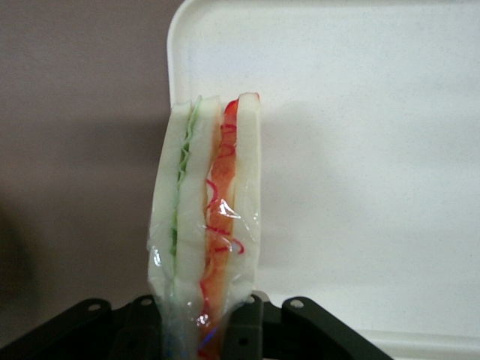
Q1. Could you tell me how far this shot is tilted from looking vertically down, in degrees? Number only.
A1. 17

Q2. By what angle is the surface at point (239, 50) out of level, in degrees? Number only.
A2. 0

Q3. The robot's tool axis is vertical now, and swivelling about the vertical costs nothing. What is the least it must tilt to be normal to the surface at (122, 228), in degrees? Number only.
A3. 0

